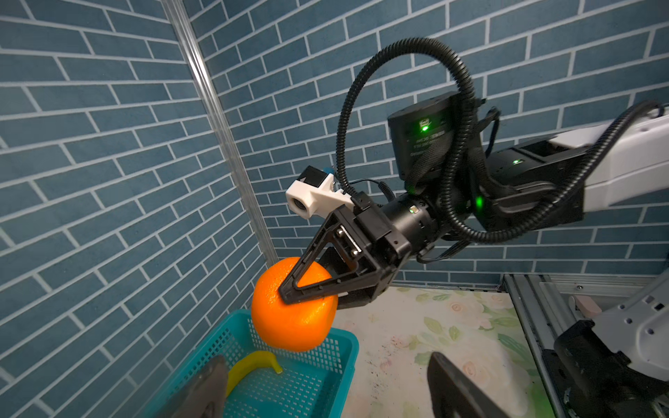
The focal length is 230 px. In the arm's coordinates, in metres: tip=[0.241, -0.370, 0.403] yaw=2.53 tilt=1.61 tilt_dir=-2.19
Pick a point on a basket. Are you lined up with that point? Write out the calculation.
Basket: at (347, 339)
Spot straight below the gripper: below the image
Error right in the image ≈ -0.020 m
Error up in the image ≈ 0.268 m
Image right, in the arm's axes = (cos(yaw), sin(yaw)) = (cos(2.53), sin(2.53)) = (-0.819, 0.574)
Image up, in the arm's axes = (-sin(yaw), cos(yaw)) = (-0.574, -0.819)
Move = error right × image right + error up × image up = -0.020 × (-0.819, 0.574) + 0.268 × (-0.574, -0.819) = (-0.137, -0.231) m
New position = tip + move = (0.241, -0.370) + (-0.137, -0.231) = (0.104, -0.601) m
Distance to move = √((-0.137)² + (-0.231)²) = 0.269 m
Lined up (within 0.02 m)? 0.269 ≥ 0.02, so no
